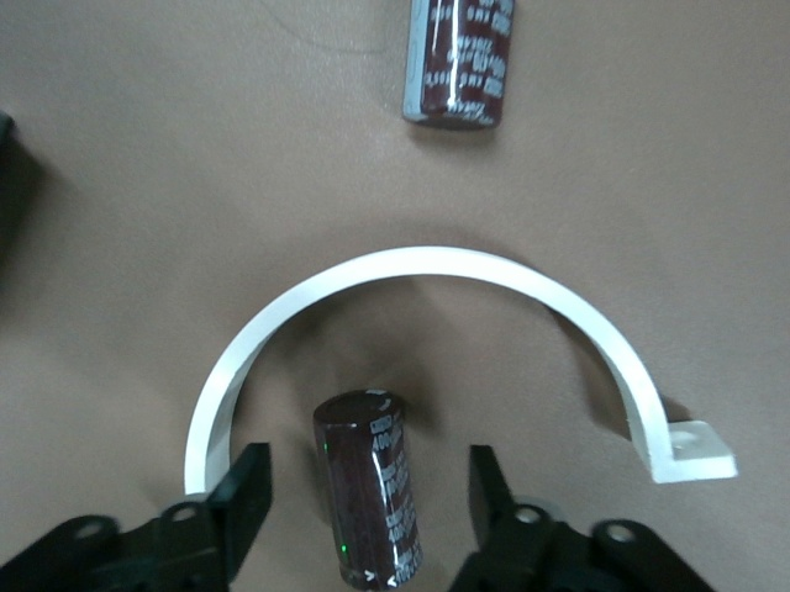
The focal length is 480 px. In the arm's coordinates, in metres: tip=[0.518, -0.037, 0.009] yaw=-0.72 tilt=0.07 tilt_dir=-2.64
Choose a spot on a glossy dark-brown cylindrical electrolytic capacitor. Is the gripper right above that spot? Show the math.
Glossy dark-brown cylindrical electrolytic capacitor: at (358, 424)
Spot straight below the gripper: (368, 481)
Error right in the picture ≈ -0.002 m
Error up in the picture ≈ 0.024 m
Picture right, in the arm's axes = (cos(yaw), sin(yaw)) = (cos(-0.72), sin(-0.72)) = (0.752, -0.659)
Picture up, in the arm's axes = (-sin(yaw), cos(yaw)) = (0.659, 0.752)
Move = error right × picture right + error up × picture up = -0.002 × (0.752, -0.659) + 0.024 × (0.659, 0.752) = (0.014, 0.019) m
New position = tip + move = (0.518, -0.037) + (0.014, 0.019) = (0.532, -0.018) m
Distance to move = √(0.014² + 0.019²) = 0.024 m
Lined up (within 0.02 m)? 0.024 ≥ 0.02, so no
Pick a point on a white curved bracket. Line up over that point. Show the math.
White curved bracket: at (684, 450)
Spot straight below the gripper: (368, 481)
Error right in the picture ≈ 0.104 m
Error up in the picture ≈ 0.012 m
Picture right, in the arm's axes = (cos(yaw), sin(yaw)) = (cos(-0.72), sin(-0.72)) = (0.752, -0.659)
Picture up, in the arm's axes = (-sin(yaw), cos(yaw)) = (0.659, 0.752)
Move = error right × picture right + error up × picture up = 0.104 × (0.752, -0.659) + 0.012 × (0.659, 0.752) = (0.086, -0.060) m
New position = tip + move = (0.518, -0.037) + (0.086, -0.060) = (0.604, -0.097) m
Distance to move = √(0.086² + (-0.060)²) = 0.105 m
Already lined up (within 0.02 m)? 0.105 ≥ 0.02, so no
